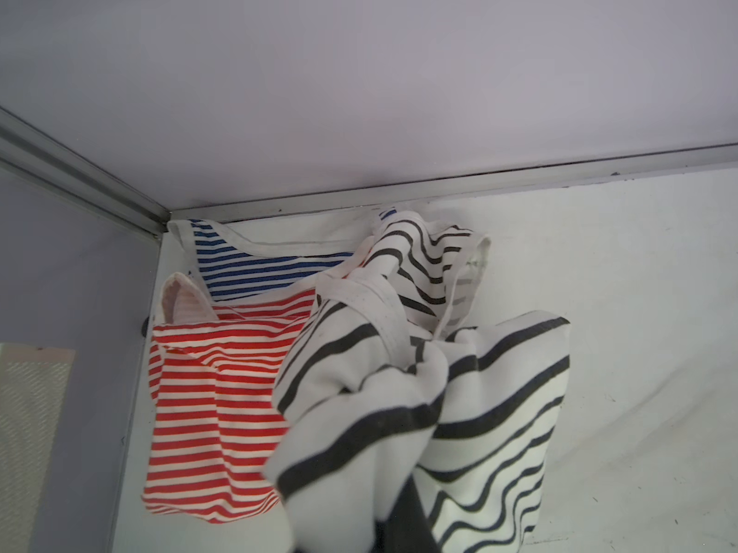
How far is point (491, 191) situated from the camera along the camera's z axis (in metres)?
0.31

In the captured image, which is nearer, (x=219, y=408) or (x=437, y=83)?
(x=437, y=83)

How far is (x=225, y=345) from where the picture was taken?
248 mm

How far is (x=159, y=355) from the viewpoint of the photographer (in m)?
0.26

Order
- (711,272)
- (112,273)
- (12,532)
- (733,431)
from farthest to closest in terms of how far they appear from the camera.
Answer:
(112,273), (711,272), (733,431), (12,532)

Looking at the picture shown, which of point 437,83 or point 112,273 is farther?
point 112,273

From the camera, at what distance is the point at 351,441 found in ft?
0.26

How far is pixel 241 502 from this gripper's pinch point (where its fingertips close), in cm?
18.4

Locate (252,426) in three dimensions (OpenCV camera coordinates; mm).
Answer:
(-87, 105, 233)

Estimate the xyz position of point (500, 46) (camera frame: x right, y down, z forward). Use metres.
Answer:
(0.078, -0.128, 0.182)

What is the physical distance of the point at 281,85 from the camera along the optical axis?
0.20 m

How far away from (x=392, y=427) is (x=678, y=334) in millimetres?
290

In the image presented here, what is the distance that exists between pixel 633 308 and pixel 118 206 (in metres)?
0.50

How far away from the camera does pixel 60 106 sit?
8.46 inches

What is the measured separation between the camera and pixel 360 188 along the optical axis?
328 millimetres

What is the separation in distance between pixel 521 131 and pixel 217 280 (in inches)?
12.44

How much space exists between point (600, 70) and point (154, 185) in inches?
15.32

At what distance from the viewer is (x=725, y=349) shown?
0.773 feet

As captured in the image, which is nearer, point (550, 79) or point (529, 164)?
point (550, 79)

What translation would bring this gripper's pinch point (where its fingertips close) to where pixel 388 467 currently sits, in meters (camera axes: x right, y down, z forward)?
(0.004, -0.006, -0.020)

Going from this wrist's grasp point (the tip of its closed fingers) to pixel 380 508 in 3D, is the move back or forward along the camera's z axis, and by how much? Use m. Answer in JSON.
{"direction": "back", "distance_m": 0.027}

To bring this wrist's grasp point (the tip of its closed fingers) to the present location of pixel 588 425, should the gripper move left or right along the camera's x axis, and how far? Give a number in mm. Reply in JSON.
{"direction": "right", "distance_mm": 170}

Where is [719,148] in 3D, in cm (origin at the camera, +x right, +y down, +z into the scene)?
(31.3, -10.7, 27.1)

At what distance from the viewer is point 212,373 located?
24.5cm

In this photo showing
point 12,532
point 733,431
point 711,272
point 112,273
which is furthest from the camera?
point 112,273

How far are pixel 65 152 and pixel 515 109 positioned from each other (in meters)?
0.37

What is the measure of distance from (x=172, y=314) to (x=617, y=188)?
0.42 metres
